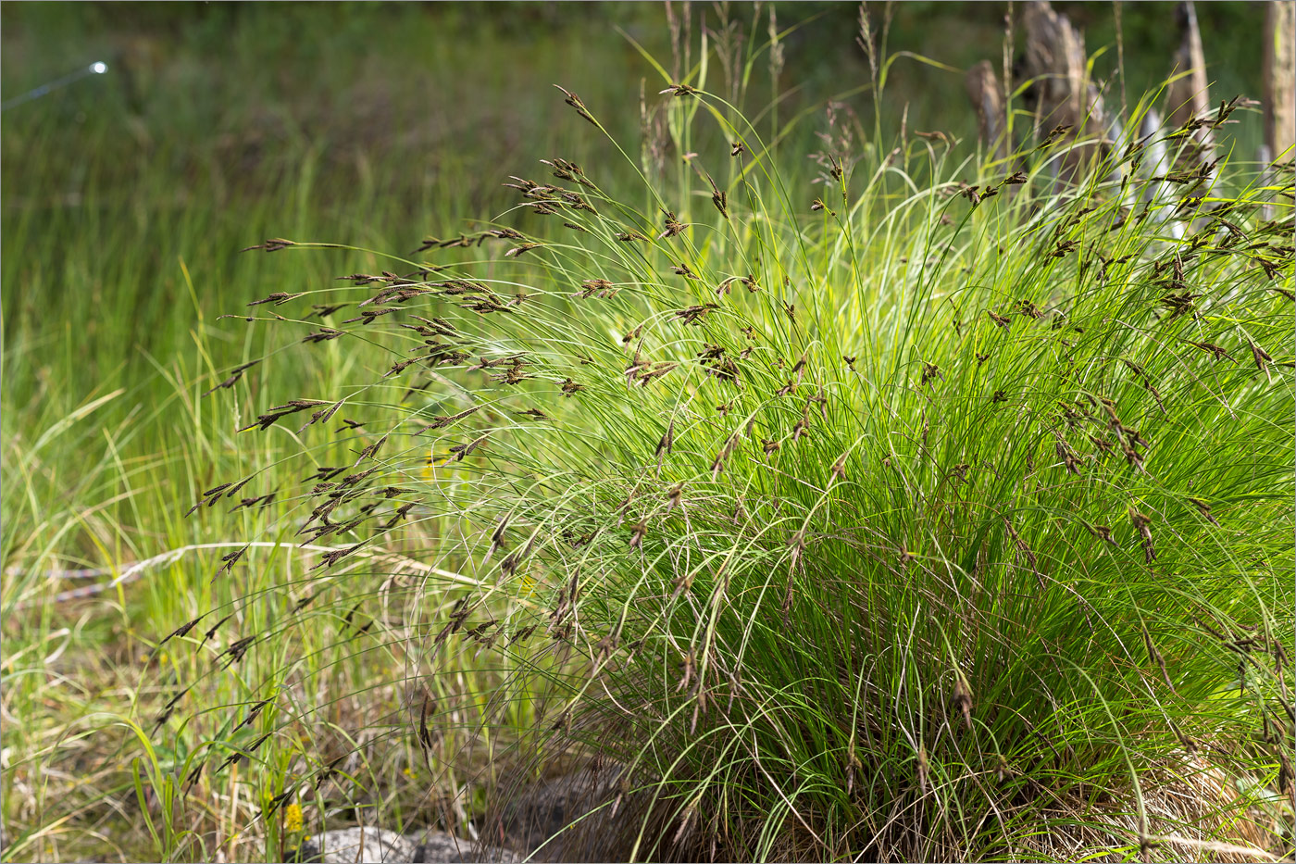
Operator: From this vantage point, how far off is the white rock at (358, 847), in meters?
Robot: 1.191 m
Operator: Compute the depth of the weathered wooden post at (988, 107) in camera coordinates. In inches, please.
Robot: 69.9 in
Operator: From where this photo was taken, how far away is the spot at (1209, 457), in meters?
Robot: 0.994 m
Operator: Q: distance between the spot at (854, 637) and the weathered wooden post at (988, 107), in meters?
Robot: 0.987 m
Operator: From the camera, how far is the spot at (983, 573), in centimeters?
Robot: 97.3 cm
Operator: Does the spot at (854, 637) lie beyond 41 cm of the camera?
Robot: Yes
